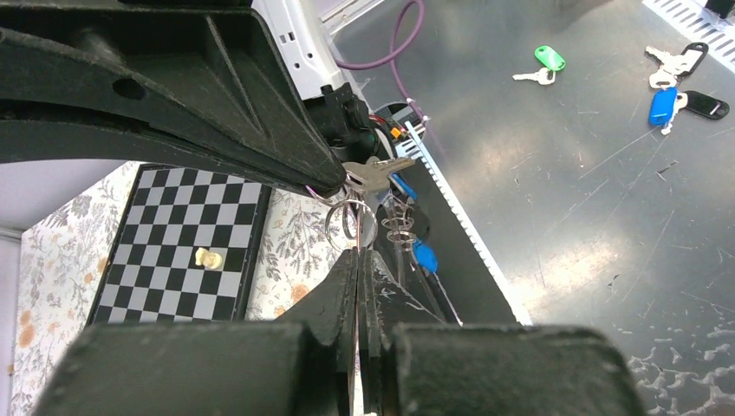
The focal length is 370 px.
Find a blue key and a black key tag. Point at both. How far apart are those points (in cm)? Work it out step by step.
Blue key: pixel (665, 99), depth: about 42.1 cm
Black key tag: pixel (705, 106), depth: about 41.1 cm
Gap in the image plane: about 3.8 cm
Depth gap = 42.1 - 41.1 = 1.0 cm
Distance = sqrt(gap in the image plane^2 + depth gap^2) = sqrt(3.8^2 + 1.0^2) = 3.9 cm
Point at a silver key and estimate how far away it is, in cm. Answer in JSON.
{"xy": [544, 75], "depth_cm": 49.5}
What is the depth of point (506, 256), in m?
0.438
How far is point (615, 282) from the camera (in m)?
0.389
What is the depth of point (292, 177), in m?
0.143
